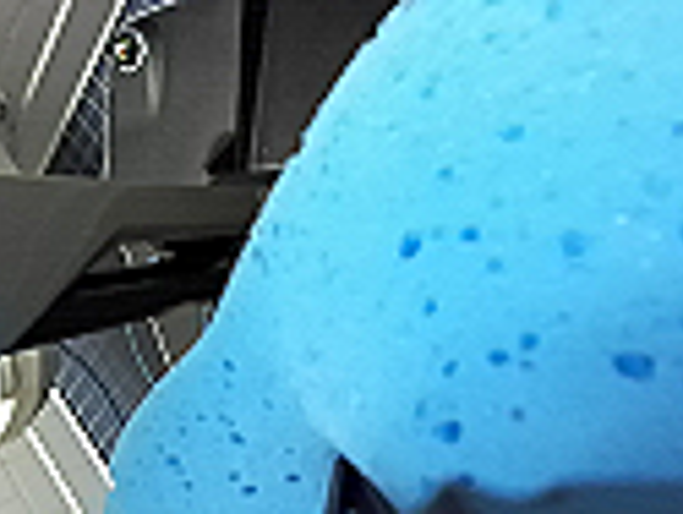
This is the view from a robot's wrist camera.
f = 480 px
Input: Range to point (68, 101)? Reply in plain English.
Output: Measured from the camera, point (68, 101) is 42.2 in away.
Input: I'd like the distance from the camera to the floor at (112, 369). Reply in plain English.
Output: Seen from the camera, the floor at (112, 369) lies at a depth of 42.4 in.
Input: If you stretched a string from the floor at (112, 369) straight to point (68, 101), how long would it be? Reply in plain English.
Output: The real-world distance between the floor at (112, 369) and point (68, 101) is approximately 25.1 in.
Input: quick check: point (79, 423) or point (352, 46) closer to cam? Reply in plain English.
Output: Between point (79, 423) and point (352, 46), the one closer to the camera is point (352, 46).
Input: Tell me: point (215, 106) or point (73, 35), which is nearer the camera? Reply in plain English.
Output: Out of point (215, 106) and point (73, 35), closest to the camera is point (215, 106).
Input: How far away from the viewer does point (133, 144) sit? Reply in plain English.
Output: The estimated depth of point (133, 144) from the camera is 24.2 in.
